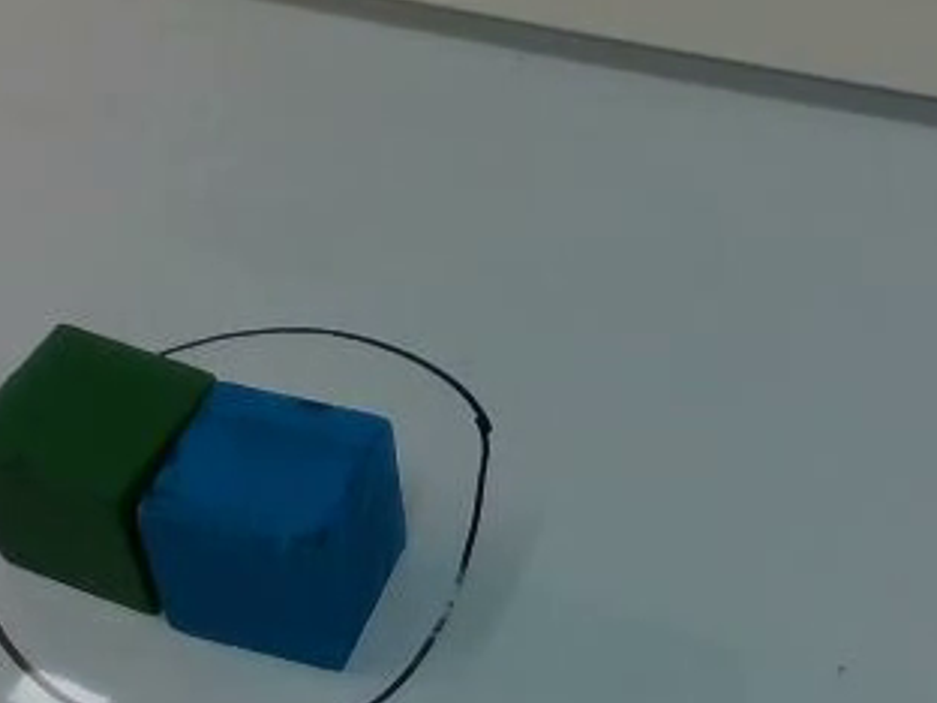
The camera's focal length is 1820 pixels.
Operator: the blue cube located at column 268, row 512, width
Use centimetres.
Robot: 7 centimetres
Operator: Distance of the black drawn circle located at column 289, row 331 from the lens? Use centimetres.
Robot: 58 centimetres
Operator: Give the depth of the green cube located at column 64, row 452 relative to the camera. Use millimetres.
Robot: 469 millimetres
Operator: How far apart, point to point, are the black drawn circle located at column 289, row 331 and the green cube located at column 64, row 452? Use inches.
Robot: 5 inches
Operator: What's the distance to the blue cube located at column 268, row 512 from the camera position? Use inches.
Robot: 18 inches
